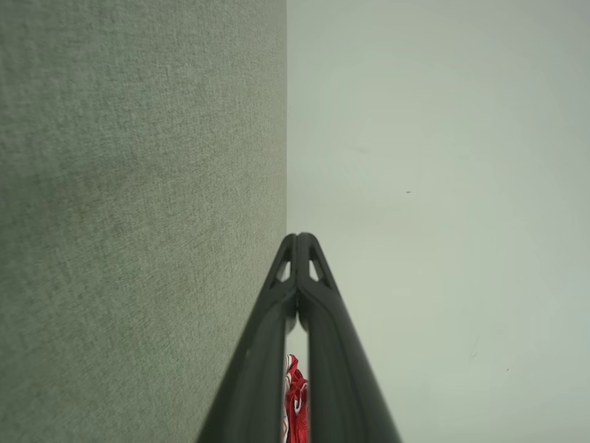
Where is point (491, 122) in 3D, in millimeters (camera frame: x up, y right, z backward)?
(121, 241, -362)

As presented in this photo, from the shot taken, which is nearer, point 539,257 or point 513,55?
point 513,55

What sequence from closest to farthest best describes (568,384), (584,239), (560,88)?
(560,88) → (584,239) → (568,384)

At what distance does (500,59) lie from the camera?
1.115ft

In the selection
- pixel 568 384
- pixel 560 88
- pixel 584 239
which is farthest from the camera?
pixel 568 384

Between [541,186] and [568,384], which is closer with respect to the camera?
[541,186]

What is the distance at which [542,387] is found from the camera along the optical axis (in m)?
0.46

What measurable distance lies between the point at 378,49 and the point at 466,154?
0.580 feet

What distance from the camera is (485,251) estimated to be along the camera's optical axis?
41.5 centimetres

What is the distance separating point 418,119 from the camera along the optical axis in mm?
391

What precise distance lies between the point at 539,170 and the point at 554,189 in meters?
0.03

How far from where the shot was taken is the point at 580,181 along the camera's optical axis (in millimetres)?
352

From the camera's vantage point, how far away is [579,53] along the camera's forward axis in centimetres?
31.7

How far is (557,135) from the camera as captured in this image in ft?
1.10

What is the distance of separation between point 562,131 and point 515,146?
4.9 cm

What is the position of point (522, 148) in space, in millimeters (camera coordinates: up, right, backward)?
(87, 272, -351)

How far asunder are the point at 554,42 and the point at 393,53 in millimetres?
177

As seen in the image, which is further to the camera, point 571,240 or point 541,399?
point 541,399

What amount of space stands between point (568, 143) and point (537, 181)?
54 millimetres

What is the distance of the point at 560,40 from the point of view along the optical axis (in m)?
0.32

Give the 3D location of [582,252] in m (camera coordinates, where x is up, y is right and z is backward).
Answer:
(-0.041, 0.373, -0.378)

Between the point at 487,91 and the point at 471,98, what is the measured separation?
18 mm

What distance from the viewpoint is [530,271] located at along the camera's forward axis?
392mm
